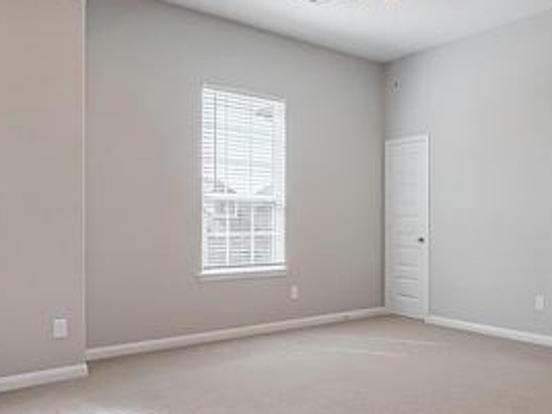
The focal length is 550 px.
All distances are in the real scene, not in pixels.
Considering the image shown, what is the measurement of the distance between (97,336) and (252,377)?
149 cm

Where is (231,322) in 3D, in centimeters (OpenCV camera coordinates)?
(-38, 112, 550)

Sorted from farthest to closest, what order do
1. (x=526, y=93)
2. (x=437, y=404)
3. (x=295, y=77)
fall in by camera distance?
(x=295, y=77)
(x=526, y=93)
(x=437, y=404)

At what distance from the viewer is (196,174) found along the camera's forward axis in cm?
536

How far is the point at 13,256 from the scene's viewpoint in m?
4.08

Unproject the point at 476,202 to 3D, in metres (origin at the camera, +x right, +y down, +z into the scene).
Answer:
(2.10, -0.04, 5.48)

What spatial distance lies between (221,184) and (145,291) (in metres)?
1.23

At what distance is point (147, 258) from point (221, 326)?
0.97 m

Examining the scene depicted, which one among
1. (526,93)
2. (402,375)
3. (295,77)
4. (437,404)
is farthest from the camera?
(295,77)

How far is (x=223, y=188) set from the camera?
5.57m

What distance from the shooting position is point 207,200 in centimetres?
547

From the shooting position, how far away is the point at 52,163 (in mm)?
4235

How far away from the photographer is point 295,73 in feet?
19.7

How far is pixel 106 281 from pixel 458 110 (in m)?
3.80

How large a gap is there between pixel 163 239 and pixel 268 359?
4.75 ft

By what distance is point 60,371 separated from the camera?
4.22 metres

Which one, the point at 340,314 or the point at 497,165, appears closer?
the point at 497,165

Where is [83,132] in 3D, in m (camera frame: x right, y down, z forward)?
(-1.36, -0.54, 4.38)

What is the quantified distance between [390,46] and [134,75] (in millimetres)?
2719

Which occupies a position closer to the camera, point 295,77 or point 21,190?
point 21,190

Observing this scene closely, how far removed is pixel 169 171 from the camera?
5.23 metres

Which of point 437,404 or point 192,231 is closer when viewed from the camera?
point 437,404

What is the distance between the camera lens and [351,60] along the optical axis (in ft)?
21.1
